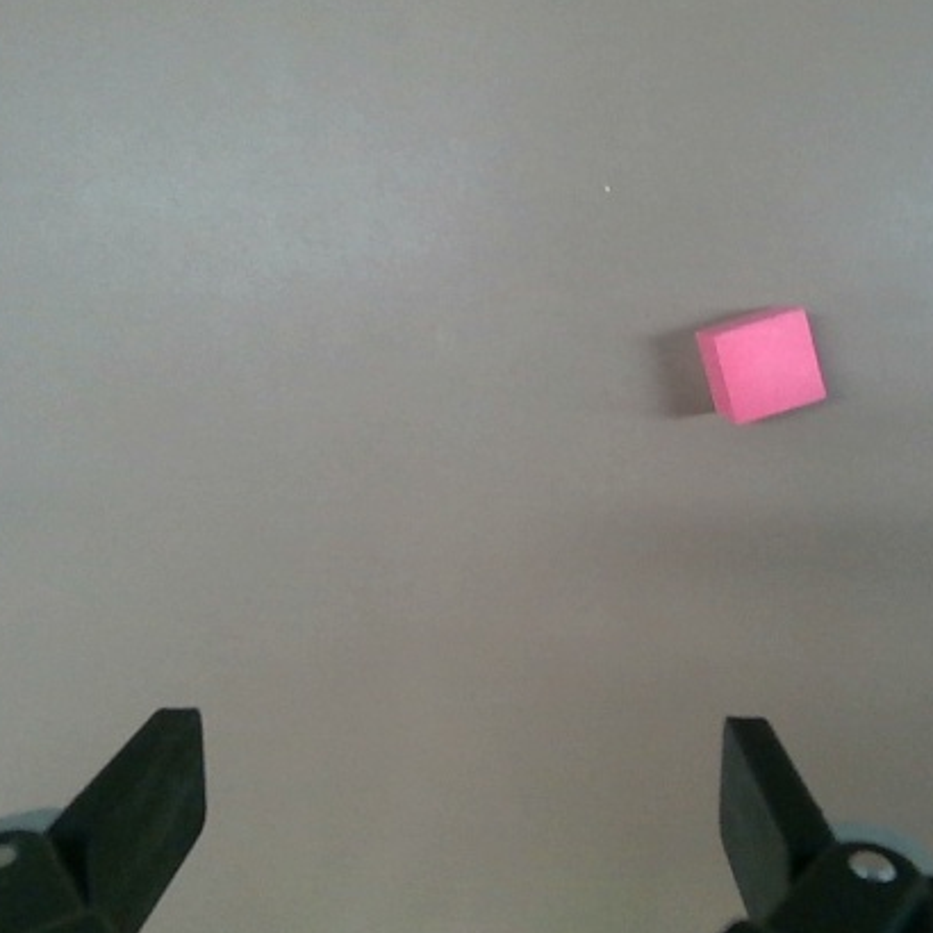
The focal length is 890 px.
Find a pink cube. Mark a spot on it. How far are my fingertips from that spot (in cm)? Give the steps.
Where the fingertips would meet: at (463, 766), depth ≈ 16.4 cm
Pink cube: at (763, 367), depth ≈ 55.3 cm
Ahead = object depth − fingertip depth = 55.3 − 16.4 = 38.9 cm
Right of the fingertips ≈ 16.3 cm
Down from the fingertips ≈ -10.3 cm
Distance = √(ahead² + right² + down²) = √(38.9² + 16.3² + (-10.3)²) = 43.4 cm
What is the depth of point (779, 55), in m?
0.578
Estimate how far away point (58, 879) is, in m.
0.101
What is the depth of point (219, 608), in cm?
64.5
